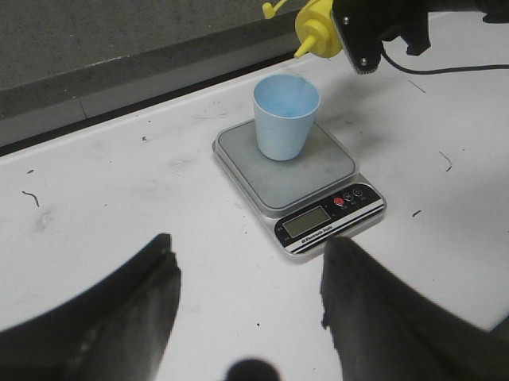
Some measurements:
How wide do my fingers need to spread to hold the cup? 6.5 centimetres
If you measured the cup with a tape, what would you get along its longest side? 10.0 centimetres
